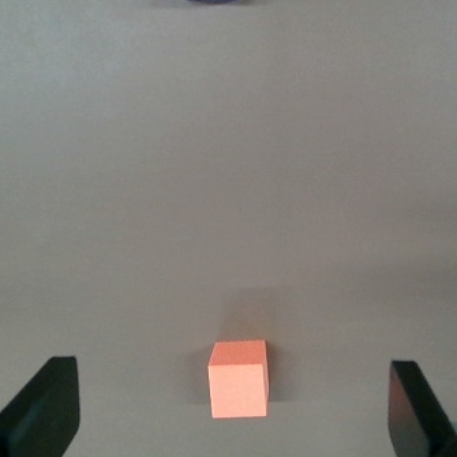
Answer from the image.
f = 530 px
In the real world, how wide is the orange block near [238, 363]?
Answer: 2.5 inches.
